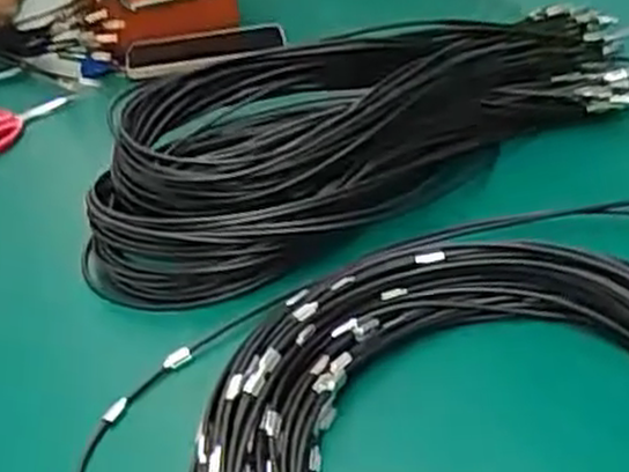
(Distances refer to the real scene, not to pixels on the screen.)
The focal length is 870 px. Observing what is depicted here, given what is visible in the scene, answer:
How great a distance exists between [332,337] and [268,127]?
25.1 centimetres

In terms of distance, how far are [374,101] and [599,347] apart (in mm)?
257

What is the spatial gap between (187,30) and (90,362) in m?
0.38

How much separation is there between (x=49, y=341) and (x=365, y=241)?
1.236 ft

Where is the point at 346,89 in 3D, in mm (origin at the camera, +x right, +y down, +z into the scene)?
(26, -121, 715)

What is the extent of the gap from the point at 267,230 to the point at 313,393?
14.4 cm

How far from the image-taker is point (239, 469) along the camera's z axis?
1.397ft

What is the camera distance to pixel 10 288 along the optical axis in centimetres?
81.9

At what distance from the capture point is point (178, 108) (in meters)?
0.71

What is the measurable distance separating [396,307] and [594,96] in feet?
0.96

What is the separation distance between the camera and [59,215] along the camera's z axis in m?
0.80

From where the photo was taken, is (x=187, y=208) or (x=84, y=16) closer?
(x=187, y=208)

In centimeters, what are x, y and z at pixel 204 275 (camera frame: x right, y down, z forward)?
(-7.5, 2.7, 58.6)

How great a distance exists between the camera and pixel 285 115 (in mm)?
707

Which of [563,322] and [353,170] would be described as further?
[353,170]

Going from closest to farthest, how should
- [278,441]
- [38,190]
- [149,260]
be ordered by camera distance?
[278,441]
[149,260]
[38,190]

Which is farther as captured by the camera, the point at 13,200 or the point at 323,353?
the point at 13,200

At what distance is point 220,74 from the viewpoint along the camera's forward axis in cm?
72.4

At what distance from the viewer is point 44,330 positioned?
32.61 inches

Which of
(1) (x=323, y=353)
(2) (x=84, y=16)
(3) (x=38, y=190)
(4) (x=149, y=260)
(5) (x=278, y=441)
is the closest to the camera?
(5) (x=278, y=441)

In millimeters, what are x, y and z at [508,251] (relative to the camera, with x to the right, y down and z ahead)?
(118, 10, 531)

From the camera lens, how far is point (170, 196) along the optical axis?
606 millimetres

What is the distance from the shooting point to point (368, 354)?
50.4cm
